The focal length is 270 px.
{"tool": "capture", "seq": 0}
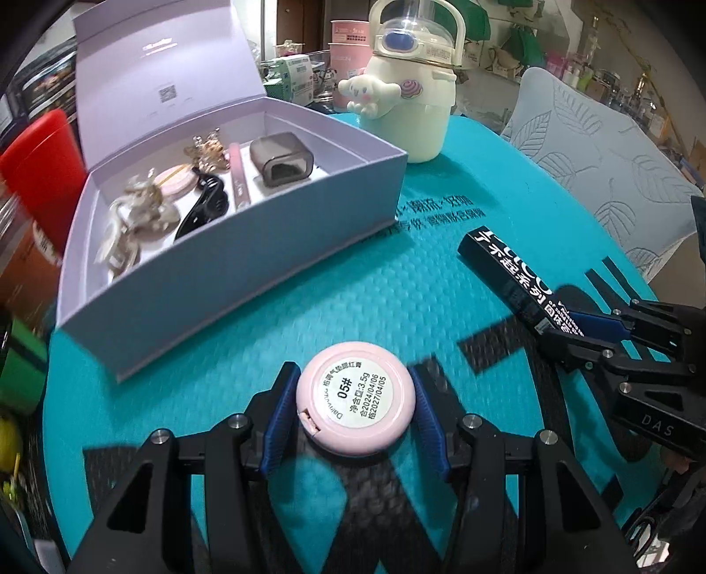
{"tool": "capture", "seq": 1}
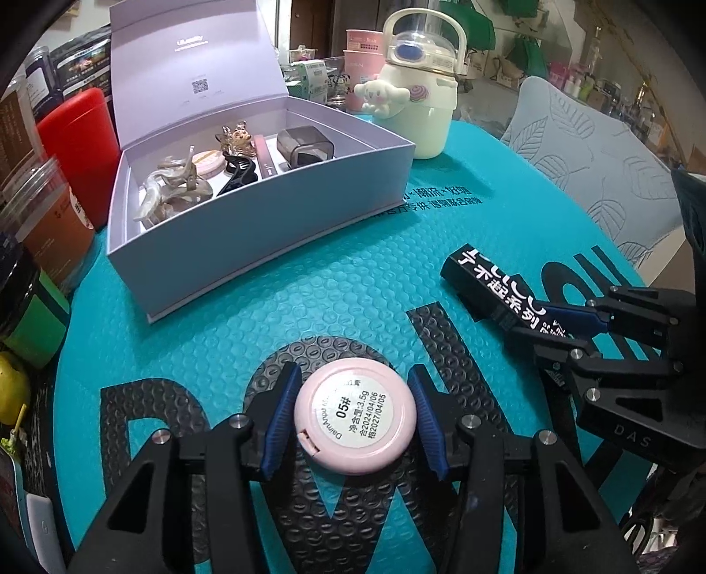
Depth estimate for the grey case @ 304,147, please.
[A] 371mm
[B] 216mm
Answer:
B
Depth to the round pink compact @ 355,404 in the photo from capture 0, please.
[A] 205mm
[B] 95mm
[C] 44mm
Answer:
B
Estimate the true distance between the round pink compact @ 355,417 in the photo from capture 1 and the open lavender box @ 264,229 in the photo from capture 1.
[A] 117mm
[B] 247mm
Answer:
A
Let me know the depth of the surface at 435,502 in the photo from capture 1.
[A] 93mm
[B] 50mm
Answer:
A
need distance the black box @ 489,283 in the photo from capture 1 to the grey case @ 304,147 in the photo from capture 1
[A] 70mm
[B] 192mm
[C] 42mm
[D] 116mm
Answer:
B
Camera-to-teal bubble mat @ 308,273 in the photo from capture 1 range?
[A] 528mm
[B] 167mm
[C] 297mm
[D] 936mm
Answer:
B
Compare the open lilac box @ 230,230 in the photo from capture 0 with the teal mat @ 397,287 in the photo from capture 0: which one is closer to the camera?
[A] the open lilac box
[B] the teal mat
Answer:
A
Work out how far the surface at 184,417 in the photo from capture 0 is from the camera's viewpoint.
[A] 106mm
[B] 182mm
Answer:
A
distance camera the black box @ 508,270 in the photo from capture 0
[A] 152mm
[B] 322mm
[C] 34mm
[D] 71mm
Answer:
A
